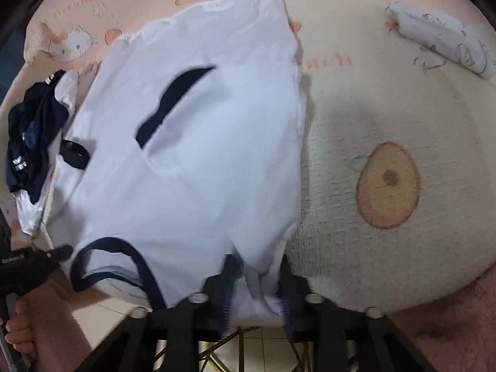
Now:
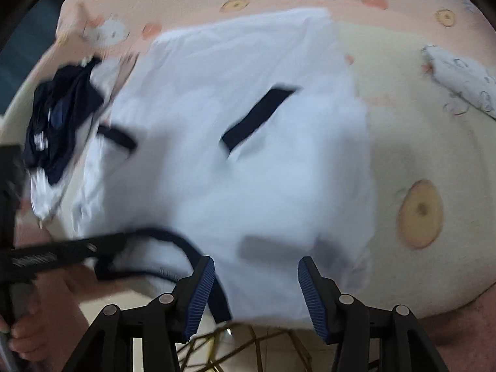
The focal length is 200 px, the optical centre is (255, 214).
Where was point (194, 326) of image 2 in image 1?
on the gripper
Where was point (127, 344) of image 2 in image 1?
on the gripper
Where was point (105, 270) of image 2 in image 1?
on the gripper
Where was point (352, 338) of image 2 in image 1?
on the gripper
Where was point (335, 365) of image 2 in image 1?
on the gripper
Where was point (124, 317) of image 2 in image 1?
on the gripper
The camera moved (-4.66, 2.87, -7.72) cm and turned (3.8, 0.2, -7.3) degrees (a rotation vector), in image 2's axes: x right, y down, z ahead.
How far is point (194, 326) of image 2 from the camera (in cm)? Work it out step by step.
Same point in image 1: it moves with the camera, so can't triangulate
Depth ≈ 7.5 cm
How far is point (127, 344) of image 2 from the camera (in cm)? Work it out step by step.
Same point in image 1: it moves with the camera, so can't triangulate
Depth ≈ 5.7 cm
